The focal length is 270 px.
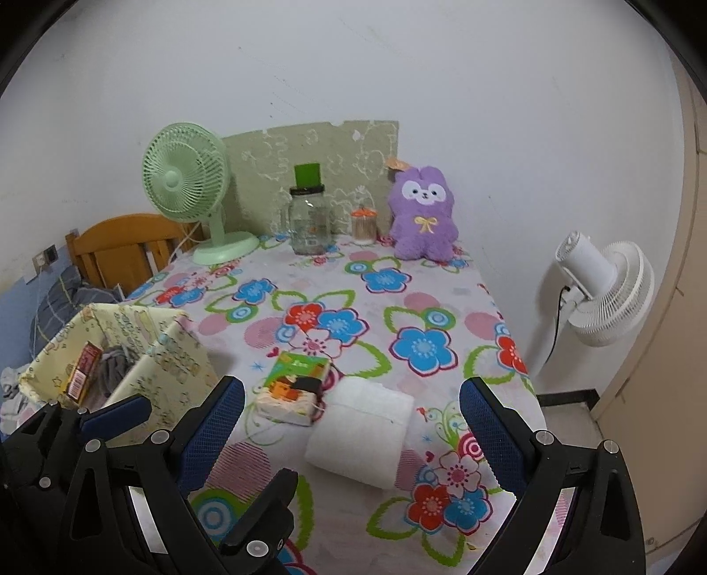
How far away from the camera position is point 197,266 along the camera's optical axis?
0.543 m

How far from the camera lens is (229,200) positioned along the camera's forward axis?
655mm

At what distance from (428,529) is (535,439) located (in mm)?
144

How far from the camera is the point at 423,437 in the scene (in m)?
0.211

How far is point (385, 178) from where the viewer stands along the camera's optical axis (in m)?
0.583

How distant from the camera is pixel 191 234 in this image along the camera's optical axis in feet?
2.219

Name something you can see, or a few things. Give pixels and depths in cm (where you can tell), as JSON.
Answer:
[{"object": "purple plush rabbit", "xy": [424, 217], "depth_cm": 49.2}, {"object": "white soft roll", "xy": [360, 431], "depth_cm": 19.5}, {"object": "yellow patterned fabric box", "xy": [176, 354], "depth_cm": 19.5}, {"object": "white fan", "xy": [605, 292]}, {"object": "tissue pack", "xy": [293, 389], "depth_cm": 23.3}]

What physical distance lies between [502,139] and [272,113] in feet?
1.804

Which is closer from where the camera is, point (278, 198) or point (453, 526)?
point (453, 526)

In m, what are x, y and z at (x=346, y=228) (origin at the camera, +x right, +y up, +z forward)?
(-0.012, 0.186, 0.661)

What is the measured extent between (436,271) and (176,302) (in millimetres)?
476

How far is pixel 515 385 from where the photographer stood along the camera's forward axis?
0.247m

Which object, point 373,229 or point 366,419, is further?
point 373,229

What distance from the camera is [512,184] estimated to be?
532 millimetres

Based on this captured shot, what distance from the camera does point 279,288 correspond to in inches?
17.28

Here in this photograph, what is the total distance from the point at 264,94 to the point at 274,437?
0.699 metres

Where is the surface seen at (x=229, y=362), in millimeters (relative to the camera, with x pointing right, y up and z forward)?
(-143, -69, 295)

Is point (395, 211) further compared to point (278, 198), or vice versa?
point (278, 198)
